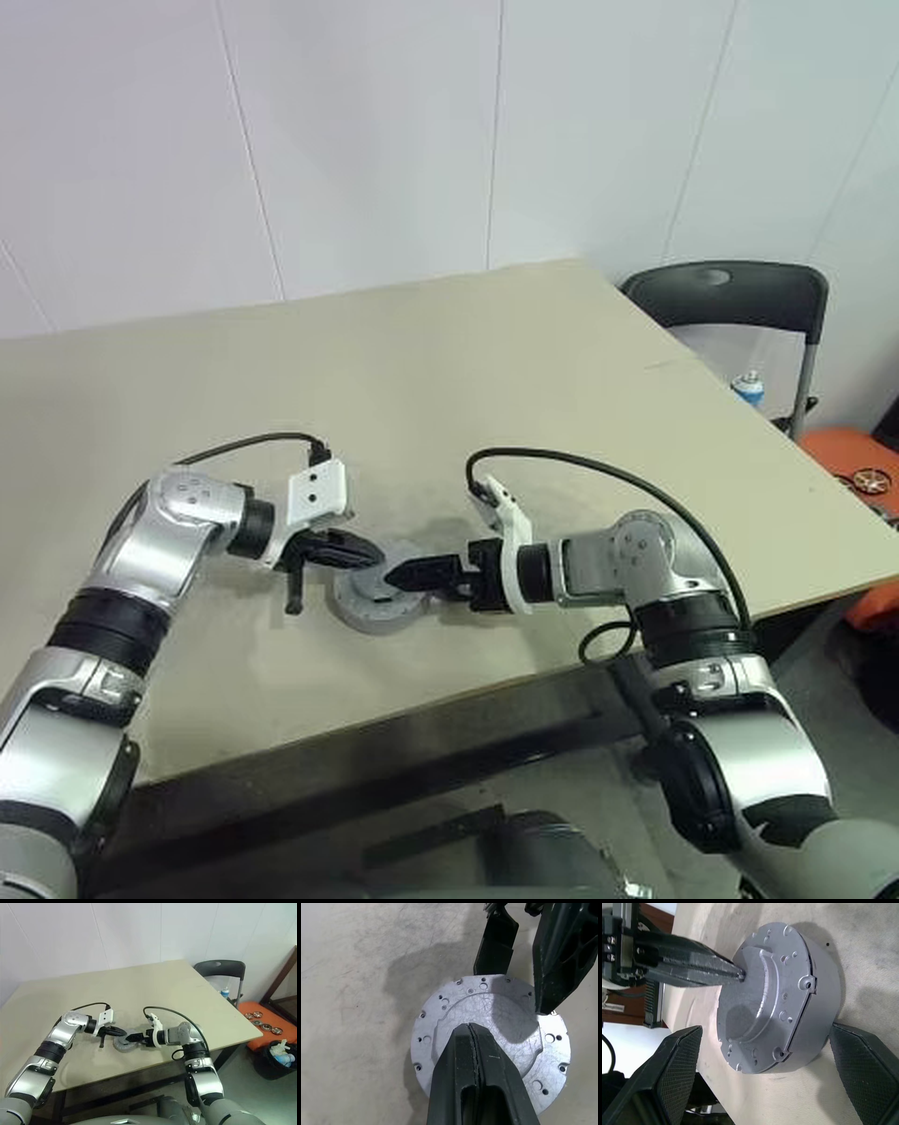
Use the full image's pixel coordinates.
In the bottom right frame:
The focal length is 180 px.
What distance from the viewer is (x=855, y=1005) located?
0.096 meters

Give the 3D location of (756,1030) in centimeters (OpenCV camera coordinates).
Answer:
(0.5, 0.9, 10.2)

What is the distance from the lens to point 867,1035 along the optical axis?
0.074 m

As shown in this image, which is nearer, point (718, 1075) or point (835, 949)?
point (835, 949)

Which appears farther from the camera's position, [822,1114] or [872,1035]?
[822,1114]

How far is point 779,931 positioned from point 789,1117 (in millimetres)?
116

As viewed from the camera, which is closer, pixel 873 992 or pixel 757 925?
pixel 873 992

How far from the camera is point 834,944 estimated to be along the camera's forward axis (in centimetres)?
10.9

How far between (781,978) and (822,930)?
0.184 ft

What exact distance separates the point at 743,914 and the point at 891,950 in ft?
0.551

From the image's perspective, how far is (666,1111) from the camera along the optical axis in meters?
0.061

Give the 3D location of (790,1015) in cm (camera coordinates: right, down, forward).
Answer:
(1.9, 0.1, 8.2)

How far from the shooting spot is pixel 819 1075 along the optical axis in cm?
10.6

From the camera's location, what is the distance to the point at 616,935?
0.381ft

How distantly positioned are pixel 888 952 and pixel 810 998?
0.047 m

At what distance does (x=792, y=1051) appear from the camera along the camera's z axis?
3.32 inches

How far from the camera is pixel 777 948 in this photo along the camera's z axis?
0.335ft
